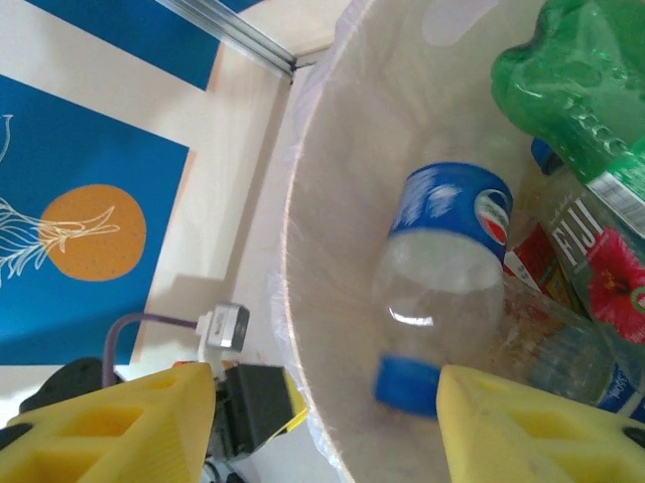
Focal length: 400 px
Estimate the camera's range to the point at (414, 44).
19.8 centimeters.
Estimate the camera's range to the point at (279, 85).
82.0 centimeters.
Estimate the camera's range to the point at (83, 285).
64.5 centimeters.
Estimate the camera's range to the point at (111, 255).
66.5 centimeters.
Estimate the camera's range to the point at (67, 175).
60.3 centimeters.
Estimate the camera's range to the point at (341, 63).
18.9 centimeters.
